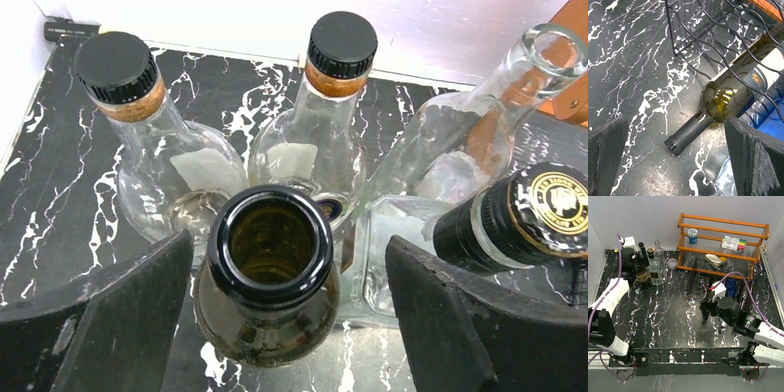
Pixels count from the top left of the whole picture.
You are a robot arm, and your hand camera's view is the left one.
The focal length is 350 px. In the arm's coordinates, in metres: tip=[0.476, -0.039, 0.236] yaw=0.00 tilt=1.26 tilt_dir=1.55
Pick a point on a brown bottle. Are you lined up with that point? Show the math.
Brown bottle: pixel (273, 195)
Going straight down, the gripper lands at: (286, 241)
Error right in the picture ≈ -0.007 m
Error up in the picture ≈ -0.003 m
Picture right, in the arm's axes = (cos(yaw), sin(yaw)) = (cos(0.00), sin(0.00)) = (1.000, 0.000)
Picture up, in the arm's axes = (-sin(yaw), cos(yaw)) = (0.000, 1.000)
Move = error right · picture right + error up · picture up = -0.007 · (1.000, 0.000) + (-0.003) · (0.000, 1.000) = (-0.007, -0.003) m
New position = tip + move = (0.476, -0.039) + (-0.007, -0.003) = (0.469, -0.042) m
Distance to move = √((-0.007)² + (-0.003)²) = 0.008 m
Lined up (within 0.02 m)? 0.008 < 0.02, so yes
